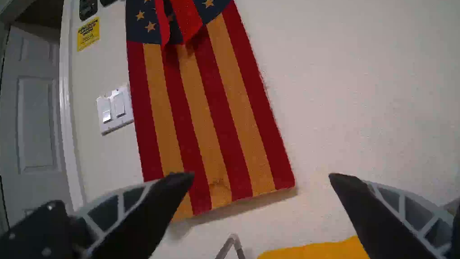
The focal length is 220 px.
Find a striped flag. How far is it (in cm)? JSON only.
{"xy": [202, 110], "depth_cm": 52.8}
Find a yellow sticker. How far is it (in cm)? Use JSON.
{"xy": [88, 33], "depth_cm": 64.5}
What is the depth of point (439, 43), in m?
0.487
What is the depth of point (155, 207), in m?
0.081
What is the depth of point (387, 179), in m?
0.449
